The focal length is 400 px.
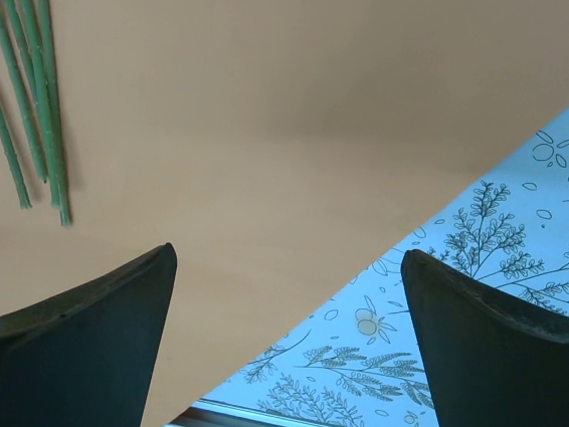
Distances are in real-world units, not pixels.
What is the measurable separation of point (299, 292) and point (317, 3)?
15.2cm

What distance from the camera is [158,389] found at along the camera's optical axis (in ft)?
0.962

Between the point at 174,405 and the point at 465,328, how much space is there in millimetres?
261

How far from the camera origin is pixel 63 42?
0.223m

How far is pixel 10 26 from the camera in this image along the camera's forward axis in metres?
0.229

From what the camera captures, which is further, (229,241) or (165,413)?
(165,413)

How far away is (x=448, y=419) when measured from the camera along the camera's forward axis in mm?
106

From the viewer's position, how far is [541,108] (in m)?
0.166

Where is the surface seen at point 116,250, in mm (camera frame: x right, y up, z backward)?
(-110, -24, -261)

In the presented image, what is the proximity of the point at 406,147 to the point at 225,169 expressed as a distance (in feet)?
0.317

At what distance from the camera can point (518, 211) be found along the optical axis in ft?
0.599

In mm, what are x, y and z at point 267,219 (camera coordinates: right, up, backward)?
(-9, -3, -222)

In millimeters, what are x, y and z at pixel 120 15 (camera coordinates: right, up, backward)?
(-87, 105, -208)

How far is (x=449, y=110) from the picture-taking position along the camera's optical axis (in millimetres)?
177

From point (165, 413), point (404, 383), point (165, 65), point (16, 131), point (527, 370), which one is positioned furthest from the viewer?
point (165, 413)

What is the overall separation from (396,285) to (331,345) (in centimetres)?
5.7

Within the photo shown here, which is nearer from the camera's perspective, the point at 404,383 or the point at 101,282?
the point at 101,282

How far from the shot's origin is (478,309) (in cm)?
8.9

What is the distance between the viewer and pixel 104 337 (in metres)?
0.095

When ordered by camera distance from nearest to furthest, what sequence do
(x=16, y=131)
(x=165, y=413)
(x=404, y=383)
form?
1. (x=404, y=383)
2. (x=16, y=131)
3. (x=165, y=413)

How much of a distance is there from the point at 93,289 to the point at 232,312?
156 millimetres

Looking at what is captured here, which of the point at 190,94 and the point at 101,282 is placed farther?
the point at 190,94

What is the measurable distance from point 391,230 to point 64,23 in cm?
21.2
